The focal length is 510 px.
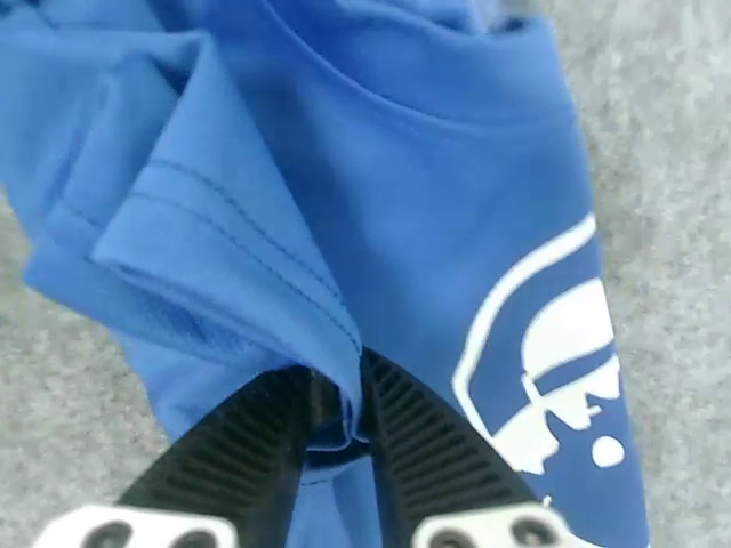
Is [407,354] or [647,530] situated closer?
[407,354]

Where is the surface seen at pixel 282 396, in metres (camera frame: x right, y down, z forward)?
(-0.020, 0.026, 0.111)

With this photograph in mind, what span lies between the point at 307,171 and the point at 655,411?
0.14 metres

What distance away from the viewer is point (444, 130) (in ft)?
0.40

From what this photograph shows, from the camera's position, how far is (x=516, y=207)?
129 millimetres

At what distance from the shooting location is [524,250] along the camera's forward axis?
13.3 cm

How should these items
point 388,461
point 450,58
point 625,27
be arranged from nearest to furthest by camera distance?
1. point 388,461
2. point 450,58
3. point 625,27

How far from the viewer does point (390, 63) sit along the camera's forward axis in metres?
0.12

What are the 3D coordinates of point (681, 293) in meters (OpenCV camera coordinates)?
(0.099, 0.006, 0.168)

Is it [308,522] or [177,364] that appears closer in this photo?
[177,364]

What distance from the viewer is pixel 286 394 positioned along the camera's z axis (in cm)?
11.2

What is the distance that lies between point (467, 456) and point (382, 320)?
0.172 feet

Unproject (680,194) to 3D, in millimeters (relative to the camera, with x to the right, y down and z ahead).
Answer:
(93, -24, 158)

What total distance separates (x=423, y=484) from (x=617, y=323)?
0.11 meters

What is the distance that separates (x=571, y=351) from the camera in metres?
0.15

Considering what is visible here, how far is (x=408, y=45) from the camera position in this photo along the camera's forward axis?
0.12 meters

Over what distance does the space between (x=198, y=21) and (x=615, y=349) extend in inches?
6.02

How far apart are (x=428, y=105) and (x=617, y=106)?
0.06 metres

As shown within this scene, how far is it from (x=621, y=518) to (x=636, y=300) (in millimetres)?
74

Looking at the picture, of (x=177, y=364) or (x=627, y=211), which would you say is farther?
(x=627, y=211)

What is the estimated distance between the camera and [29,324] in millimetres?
135

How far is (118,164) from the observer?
114 mm

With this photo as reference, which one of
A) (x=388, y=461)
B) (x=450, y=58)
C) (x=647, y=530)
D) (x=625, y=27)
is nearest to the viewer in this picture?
(x=388, y=461)
